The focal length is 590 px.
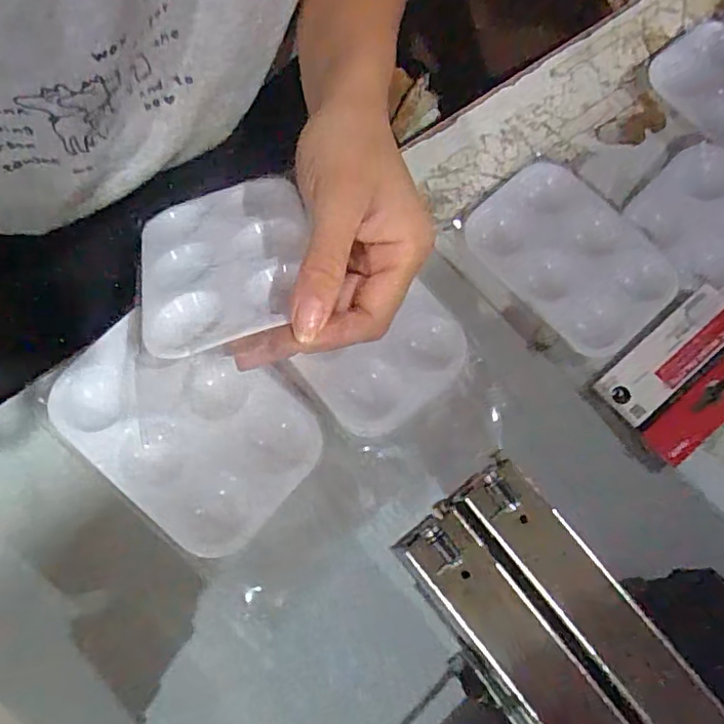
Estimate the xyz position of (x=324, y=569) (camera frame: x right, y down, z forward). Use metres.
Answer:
(-0.020, 0.110, 0.314)

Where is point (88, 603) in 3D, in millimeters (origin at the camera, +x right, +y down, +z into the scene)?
(-146, 129, 316)

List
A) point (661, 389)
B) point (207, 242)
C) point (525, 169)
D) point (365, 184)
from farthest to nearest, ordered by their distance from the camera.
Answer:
1. point (525, 169)
2. point (661, 389)
3. point (207, 242)
4. point (365, 184)

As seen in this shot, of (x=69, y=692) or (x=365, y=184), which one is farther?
(x=69, y=692)

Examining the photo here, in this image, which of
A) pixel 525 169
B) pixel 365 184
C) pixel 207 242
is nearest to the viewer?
pixel 365 184

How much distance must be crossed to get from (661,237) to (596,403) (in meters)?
0.117

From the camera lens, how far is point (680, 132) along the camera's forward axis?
404 mm

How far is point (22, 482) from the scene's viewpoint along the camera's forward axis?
13.04 inches

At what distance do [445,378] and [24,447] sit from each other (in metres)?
0.241

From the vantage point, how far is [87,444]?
11.09 inches

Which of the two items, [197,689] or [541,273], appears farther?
[541,273]

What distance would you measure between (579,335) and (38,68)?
30.8 centimetres

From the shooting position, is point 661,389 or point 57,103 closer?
point 57,103

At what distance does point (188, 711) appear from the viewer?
0.300m

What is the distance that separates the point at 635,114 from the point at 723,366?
0.189 m

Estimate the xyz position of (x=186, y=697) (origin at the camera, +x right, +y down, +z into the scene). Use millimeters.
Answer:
(-90, 171, 302)

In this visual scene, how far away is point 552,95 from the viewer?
41.7 cm

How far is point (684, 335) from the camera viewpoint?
1.176ft

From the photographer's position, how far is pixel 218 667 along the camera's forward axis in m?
0.308

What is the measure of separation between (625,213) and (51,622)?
41.2cm

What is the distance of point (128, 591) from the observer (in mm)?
318

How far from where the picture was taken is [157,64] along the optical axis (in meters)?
0.287

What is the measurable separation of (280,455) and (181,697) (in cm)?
13.6
